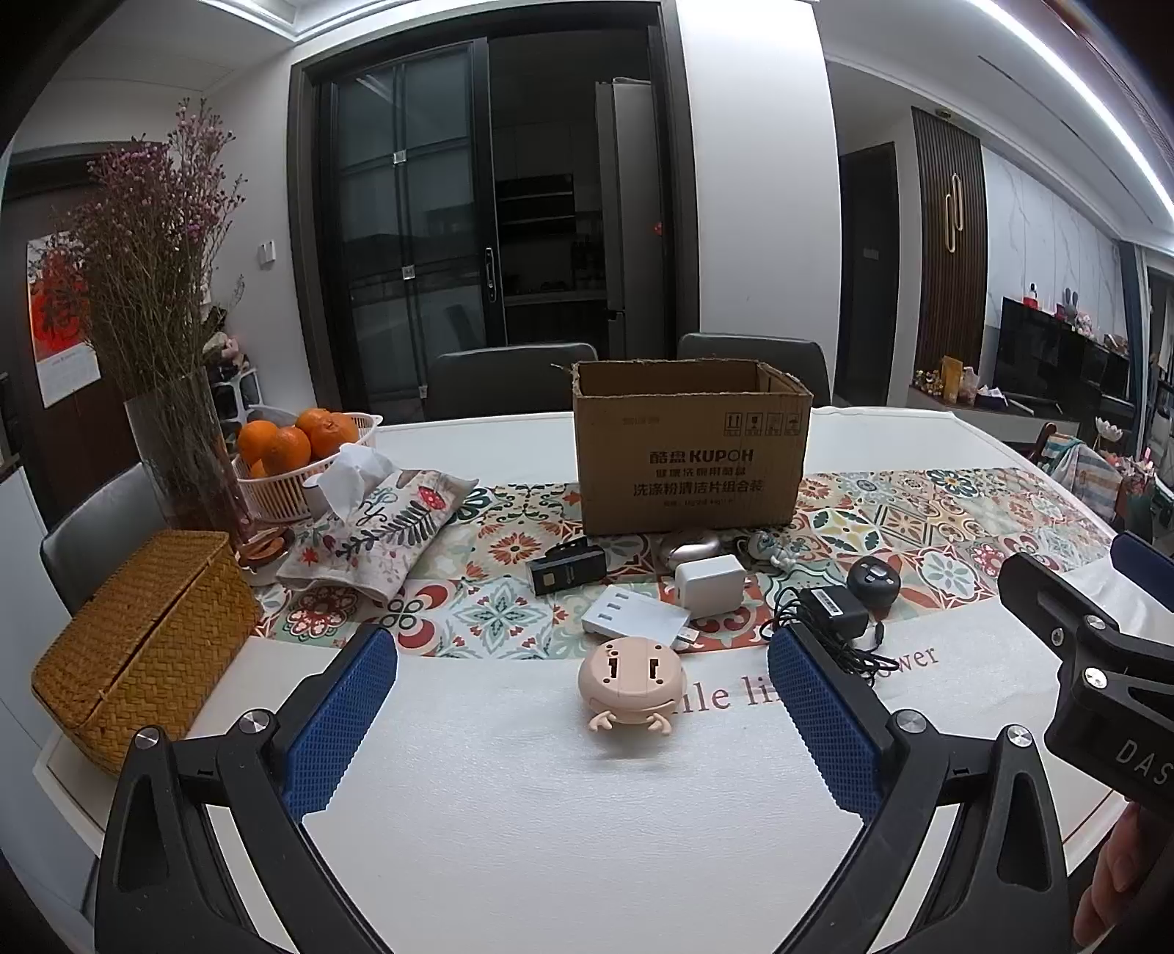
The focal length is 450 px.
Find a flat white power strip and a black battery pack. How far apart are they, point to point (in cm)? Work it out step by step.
Flat white power strip: at (635, 622), depth ≈ 33.4 cm
Black battery pack: at (569, 573), depth ≈ 39.4 cm
Difference across the image ≈ 5.9 cm
Depth difference = 39.4 − 33.4 = 6.0 cm
Distance = √(difference across the image² + depth difference²) = √(5.9² + 6.0²) = 8.4 cm
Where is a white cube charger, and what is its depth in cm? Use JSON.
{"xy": [710, 585], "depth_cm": 33.8}
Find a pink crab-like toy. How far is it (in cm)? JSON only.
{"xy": [632, 679], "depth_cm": 26.4}
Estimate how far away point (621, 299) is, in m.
1.698
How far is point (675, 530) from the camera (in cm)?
45.7
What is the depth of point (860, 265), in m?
2.703
